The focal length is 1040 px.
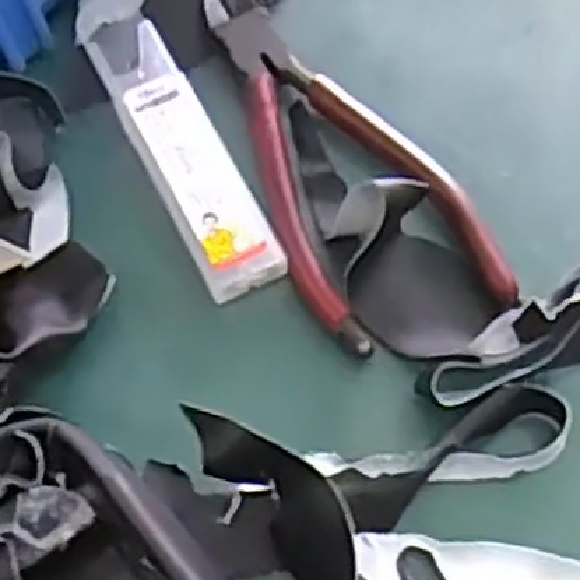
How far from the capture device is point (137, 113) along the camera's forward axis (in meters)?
0.347

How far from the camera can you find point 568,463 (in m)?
0.288

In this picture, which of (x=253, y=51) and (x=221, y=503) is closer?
(x=221, y=503)

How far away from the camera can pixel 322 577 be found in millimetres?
268

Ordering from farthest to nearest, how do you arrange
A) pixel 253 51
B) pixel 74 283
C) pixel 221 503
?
pixel 253 51 > pixel 74 283 > pixel 221 503

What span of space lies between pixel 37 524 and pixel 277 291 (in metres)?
0.110

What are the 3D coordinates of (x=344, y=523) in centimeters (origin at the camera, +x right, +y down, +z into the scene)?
(1.4, 6.1, 26.8)

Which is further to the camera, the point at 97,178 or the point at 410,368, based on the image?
the point at 97,178

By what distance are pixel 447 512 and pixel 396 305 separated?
0.069 metres

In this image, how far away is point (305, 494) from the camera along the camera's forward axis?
0.275 meters

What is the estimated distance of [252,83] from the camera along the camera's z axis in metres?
0.357

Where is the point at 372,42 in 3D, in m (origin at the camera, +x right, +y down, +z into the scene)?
(0.029, -0.087, 0.371)

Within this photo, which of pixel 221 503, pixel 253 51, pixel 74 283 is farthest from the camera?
pixel 253 51

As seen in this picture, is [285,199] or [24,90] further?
[24,90]

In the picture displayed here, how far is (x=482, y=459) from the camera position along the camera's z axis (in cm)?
29.0

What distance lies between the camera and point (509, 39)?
14.51 inches

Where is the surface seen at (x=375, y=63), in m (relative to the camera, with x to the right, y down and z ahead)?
(0.030, -0.079, 0.366)

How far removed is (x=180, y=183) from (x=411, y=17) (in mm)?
111

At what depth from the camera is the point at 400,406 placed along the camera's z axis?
0.301 m

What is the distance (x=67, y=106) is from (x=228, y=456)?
0.153 m

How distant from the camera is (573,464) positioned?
0.288 m

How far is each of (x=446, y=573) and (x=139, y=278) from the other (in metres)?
0.136

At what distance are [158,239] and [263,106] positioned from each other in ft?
0.187
